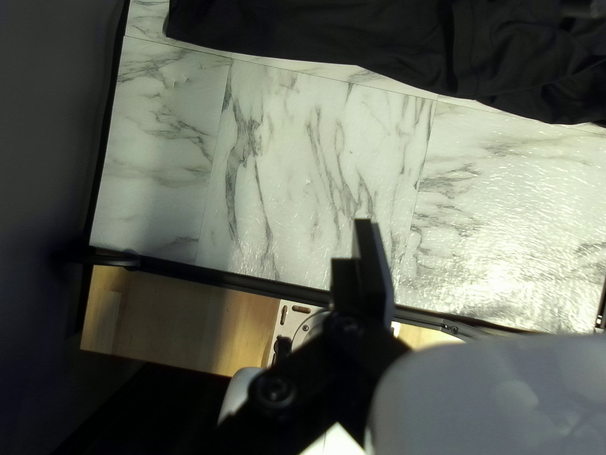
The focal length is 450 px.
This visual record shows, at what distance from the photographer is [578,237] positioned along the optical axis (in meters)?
0.676

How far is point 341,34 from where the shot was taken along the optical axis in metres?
0.653

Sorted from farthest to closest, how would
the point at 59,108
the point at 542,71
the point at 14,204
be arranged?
the point at 542,71, the point at 59,108, the point at 14,204

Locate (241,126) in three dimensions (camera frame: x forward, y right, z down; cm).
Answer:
(67.2, -8.9, -14.8)

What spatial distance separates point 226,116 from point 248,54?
94 millimetres

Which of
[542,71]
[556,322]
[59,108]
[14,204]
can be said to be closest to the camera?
[14,204]

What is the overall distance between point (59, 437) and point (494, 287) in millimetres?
761

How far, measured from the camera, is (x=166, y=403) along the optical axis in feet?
3.151

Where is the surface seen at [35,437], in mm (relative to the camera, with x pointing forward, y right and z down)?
(702, -411, 324)

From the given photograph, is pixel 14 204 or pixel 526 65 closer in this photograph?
pixel 14 204

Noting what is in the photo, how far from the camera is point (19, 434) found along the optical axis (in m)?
0.658

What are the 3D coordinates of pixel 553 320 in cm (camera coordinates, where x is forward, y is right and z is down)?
(68.3, 38.3, 14.3)

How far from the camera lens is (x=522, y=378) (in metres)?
0.068

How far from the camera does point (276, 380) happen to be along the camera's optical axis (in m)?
0.092

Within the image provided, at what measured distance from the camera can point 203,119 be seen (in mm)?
671

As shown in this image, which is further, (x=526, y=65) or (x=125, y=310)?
(x=125, y=310)

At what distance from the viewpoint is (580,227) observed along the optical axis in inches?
26.57

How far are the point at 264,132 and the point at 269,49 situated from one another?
0.378 feet

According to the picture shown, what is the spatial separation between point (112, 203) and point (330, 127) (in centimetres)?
33.8

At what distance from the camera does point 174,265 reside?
678mm

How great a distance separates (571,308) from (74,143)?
766 millimetres

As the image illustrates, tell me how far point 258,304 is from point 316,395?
1.998ft
